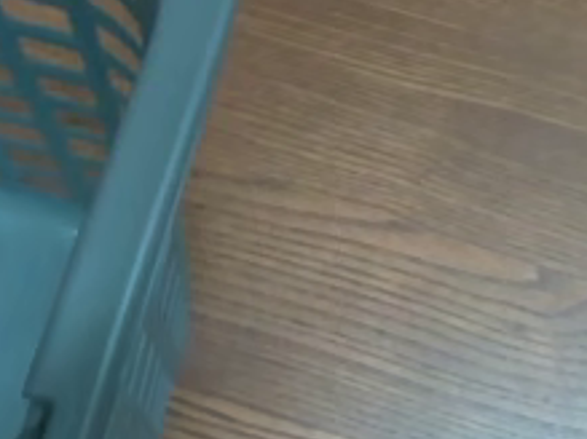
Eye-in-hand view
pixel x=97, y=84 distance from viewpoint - 32.3cm
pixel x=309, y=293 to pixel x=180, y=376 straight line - 7.9cm
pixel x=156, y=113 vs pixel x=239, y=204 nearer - pixel x=156, y=113
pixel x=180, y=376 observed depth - 45.5cm
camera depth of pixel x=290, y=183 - 49.0cm
